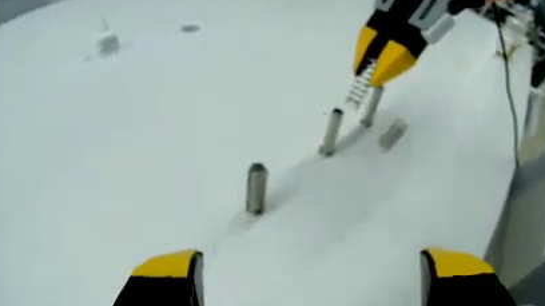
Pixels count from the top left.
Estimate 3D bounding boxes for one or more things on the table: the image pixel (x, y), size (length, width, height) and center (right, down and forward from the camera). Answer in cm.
1. metal cylinder: [257, 177]; [1.3, 1.2, 5.6]; [-1.4, 3.4, 23.1] cm

